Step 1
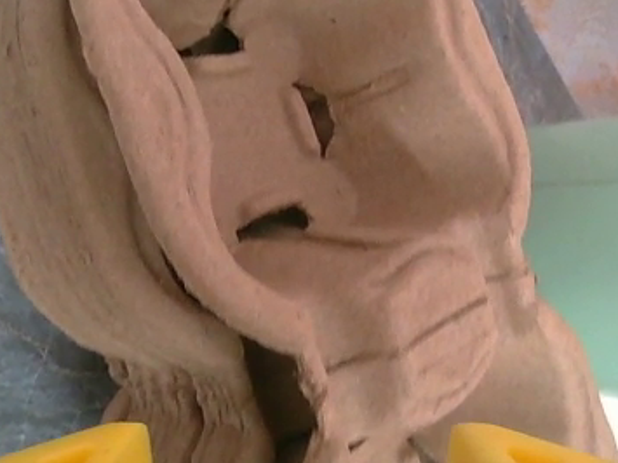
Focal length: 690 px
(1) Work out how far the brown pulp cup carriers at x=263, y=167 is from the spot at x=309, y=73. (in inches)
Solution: approx. 1.2 inches
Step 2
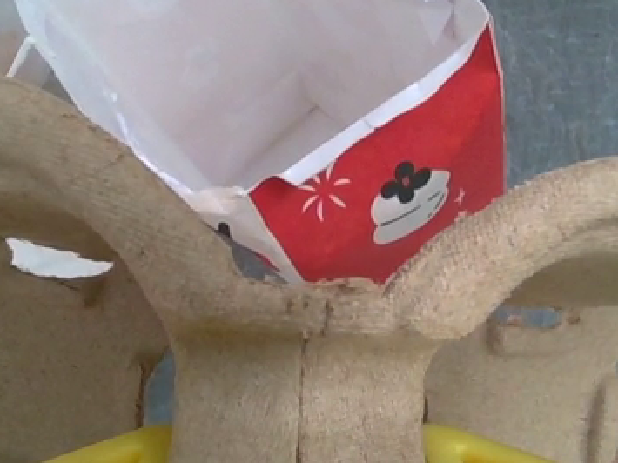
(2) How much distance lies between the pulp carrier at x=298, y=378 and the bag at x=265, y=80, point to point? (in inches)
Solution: approx. 16.9 inches
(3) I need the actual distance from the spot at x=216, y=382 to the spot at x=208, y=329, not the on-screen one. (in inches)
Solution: approx. 0.3 inches
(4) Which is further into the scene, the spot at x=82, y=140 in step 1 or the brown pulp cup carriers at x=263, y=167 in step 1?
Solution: the brown pulp cup carriers at x=263, y=167 in step 1
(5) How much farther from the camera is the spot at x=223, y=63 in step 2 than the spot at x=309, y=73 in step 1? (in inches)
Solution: 10.4 inches
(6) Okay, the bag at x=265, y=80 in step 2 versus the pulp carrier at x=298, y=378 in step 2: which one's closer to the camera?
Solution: the pulp carrier
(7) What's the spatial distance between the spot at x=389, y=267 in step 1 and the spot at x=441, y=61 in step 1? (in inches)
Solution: approx. 2.5 inches
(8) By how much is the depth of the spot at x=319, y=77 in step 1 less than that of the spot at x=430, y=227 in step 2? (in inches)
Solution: 4.7 inches
